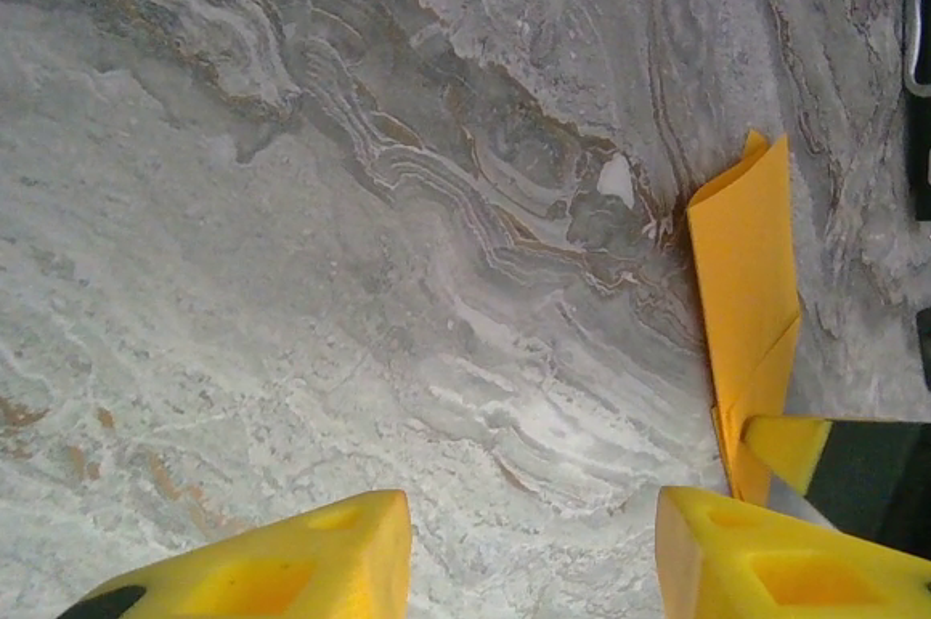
For alignment with the paper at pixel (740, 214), the direction of travel is right.
Along the tool axis, the paper sits beyond the tool tip by 20.2 centimetres.
